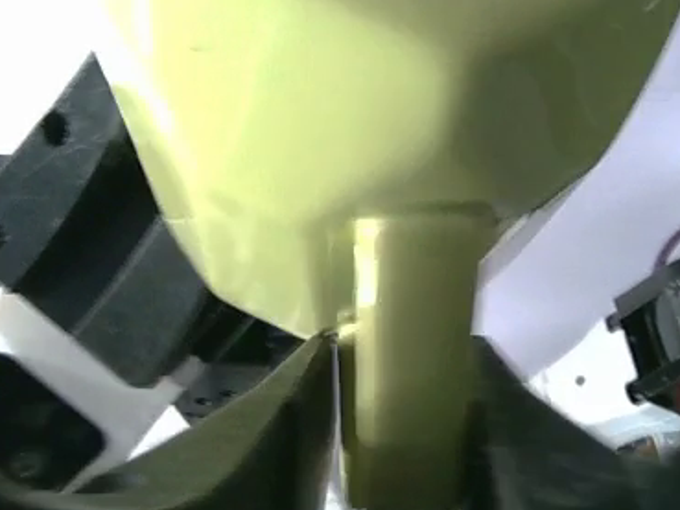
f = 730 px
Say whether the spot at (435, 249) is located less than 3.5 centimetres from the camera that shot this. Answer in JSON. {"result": false}
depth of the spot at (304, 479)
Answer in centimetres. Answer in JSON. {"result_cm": 9.8}
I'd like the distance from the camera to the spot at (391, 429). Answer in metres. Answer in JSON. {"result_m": 0.098}
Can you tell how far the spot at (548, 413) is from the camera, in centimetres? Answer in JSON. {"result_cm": 9.5}
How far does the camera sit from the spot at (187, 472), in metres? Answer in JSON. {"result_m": 0.078}
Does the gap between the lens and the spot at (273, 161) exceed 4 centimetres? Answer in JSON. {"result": true}
